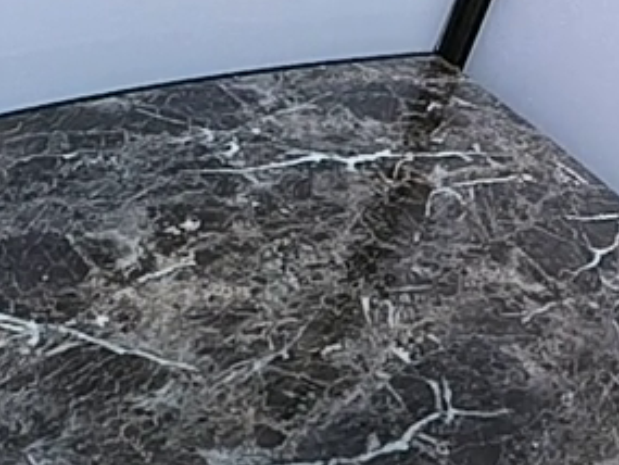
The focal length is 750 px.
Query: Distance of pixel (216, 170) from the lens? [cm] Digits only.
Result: 55.4
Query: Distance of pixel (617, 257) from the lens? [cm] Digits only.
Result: 62.9
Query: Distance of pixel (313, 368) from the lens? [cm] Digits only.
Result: 42.7
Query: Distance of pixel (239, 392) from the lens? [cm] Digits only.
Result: 39.8
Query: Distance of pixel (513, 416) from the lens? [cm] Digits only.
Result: 44.2
